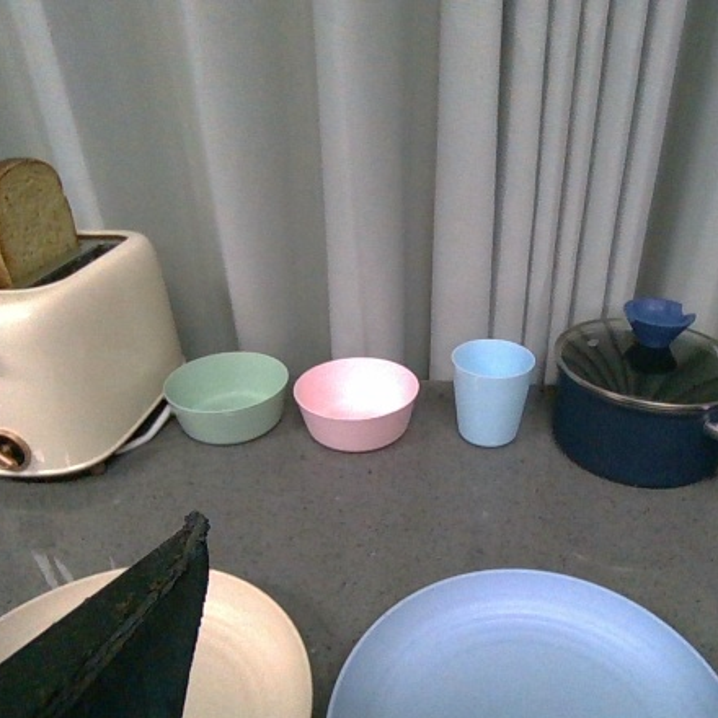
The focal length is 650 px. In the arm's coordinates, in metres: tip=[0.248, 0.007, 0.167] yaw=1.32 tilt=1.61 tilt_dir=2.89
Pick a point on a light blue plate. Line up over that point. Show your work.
Light blue plate: pixel (509, 676)
Going straight down, the gripper lands: below the image
Error right in the image ≈ 0.039 m
Error up in the image ≈ 0.192 m
Image right, in the arm's axes = (cos(yaw), sin(yaw)) = (cos(1.32), sin(1.32)) = (0.248, 0.969)
Image up, in the arm's axes = (-sin(yaw), cos(yaw)) = (-0.969, 0.248)
Move = error right × image right + error up × image up = 0.039 × (0.248, 0.969) + 0.192 × (-0.969, 0.248) = (-0.176, 0.085) m
New position = tip + move = (0.248, 0.007) + (-0.176, 0.085) = (0.072, 0.092) m
Length of the move = √((-0.176)² + 0.085²) = 0.195 m
Lined up before moving (within 0.02 m)? 0.195 ≥ 0.02, so no
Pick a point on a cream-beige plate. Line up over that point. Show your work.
Cream-beige plate: pixel (248, 697)
Going straight down, the gripper lands: below the image
Error right in the image ≈ -0.115 m
Error up in the image ≈ 0.172 m
Image right, in the arm's axes = (cos(yaw), sin(yaw)) = (cos(1.32), sin(1.32)) = (0.248, 0.969)
Image up, in the arm's axes = (-sin(yaw), cos(yaw)) = (-0.969, 0.248)
Move = error right × image right + error up × image up = -0.115 × (0.248, 0.969) + 0.172 × (-0.969, 0.248) = (-0.195, -0.069) m
New position = tip + move = (0.248, 0.007) + (-0.195, -0.069) = (0.053, -0.062) m
Length of the move = √((-0.195)² + (-0.069)²) = 0.207 m
Lined up before moving (within 0.02 m)? 0.207 ≥ 0.02, so no
